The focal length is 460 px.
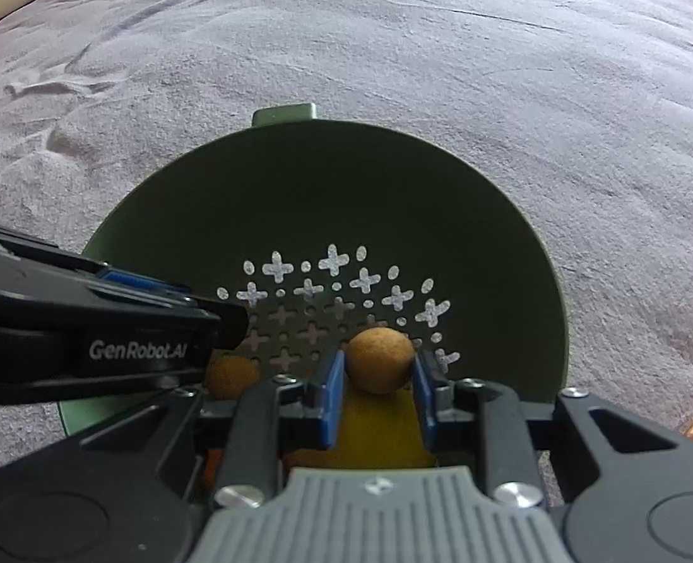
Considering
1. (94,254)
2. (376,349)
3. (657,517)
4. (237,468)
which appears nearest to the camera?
(657,517)

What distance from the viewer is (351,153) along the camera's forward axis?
23.0 centimetres

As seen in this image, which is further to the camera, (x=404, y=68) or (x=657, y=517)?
(x=404, y=68)

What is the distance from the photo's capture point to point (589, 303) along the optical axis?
10.04 inches

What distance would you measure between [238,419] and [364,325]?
0.575ft

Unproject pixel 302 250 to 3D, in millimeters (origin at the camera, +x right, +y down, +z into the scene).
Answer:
(-26, -17, 272)

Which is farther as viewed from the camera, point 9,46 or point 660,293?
point 9,46

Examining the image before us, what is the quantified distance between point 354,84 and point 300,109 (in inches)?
8.38

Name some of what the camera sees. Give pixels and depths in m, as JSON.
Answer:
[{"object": "yellow fruit", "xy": [380, 432], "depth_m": 0.150}, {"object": "dark green colander", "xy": [324, 203], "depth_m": 0.255}, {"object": "grey bedspread", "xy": [449, 45], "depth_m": 0.472}, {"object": "round brown fruit", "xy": [380, 361], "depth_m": 0.150}]

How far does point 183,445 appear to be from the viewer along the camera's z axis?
0.079 meters

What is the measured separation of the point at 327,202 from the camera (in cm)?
25.4

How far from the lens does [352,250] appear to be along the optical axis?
270 mm

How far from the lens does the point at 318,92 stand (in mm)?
404

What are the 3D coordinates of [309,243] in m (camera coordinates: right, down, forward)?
(-0.021, -0.021, 0.271)

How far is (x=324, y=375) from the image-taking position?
11.7cm

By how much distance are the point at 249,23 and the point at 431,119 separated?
0.307 metres

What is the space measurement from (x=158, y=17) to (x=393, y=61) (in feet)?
1.227

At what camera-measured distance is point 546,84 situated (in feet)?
1.375
